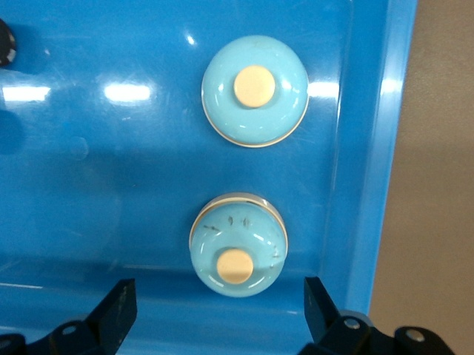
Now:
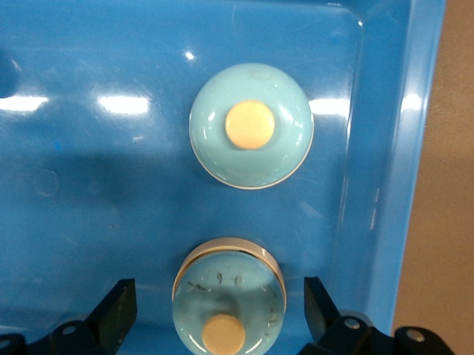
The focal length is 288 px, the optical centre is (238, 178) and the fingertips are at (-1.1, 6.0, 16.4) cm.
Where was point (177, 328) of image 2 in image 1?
[195, 265]
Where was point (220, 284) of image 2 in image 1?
[231, 225]
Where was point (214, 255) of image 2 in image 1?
[224, 205]
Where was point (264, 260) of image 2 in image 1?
[267, 209]
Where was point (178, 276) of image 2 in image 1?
[194, 225]
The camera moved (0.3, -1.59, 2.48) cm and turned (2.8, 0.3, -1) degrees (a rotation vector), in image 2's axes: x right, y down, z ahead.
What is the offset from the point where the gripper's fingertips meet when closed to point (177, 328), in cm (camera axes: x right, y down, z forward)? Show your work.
Same point in image 1: (195, 265)
Lens distortion: small
With the camera's turn undone = (195, 265) rotated by (-2.8, -0.3, 1) degrees = (191, 280)
Parallax in y = 280 − 328 = -48 px
Pixels from centre = 280 − 178 = 102 px
Depth = (focal length × move down − pixels from centre × move ahead) / parallax = (288 × (-1.59) − 102 × 2.48) / (-48) = (-457.92 − 252.96) / (-48) = -710.88 / (-48) = 14.8 cm
Right of the camera = (x − centre x) × depth / focal length = (177 − 238) × 14.8 / 288 = -3.1 cm
Down from the camera = (y − centre y) × depth / focal length = (328 − 178) × 14.8 / 288 = 7.7 cm
From the fingertips = (right, down, depth) − fingertips = (-3.1, 7.7, 14.8) − (-1.1, 6.0, 16.4) = (-2.0, 1.7, -1.6) cm
Between the fingers? maybe
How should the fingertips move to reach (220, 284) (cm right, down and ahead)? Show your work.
Same point in image 1: (231, 225)
Lens distortion: small
With the camera's turn undone = (231, 225) rotated by (-2.8, -0.3, 1) degrees = (228, 239)
Parallax in y = 239 − 284 = -45 px
Pixels from centre = 239 − 178 = 61 px
Depth = (focal length × move down − pixels from centre × move ahead) / parallax = (288 × (-1.59) − 61 × 2.48) / (-45) = (-457.92 − 151.28) / (-45) = -609.2 / (-45) = 13.5 cm
Right of the camera = (x − centre x) × depth / focal length = (220 − 238) × 13.5 / 288 = -0.8 cm
Down from the camera = (y − centre y) × depth / focal length = (284 − 178) × 13.5 / 288 = 5.0 cm
From the fingertips = (right, down, depth) − fingertips = (-0.8, 5.0, 13.5) − (-1.1, 6.0, 16.4) = (0.3, -1.0, -2.9) cm
Between the fingers? maybe
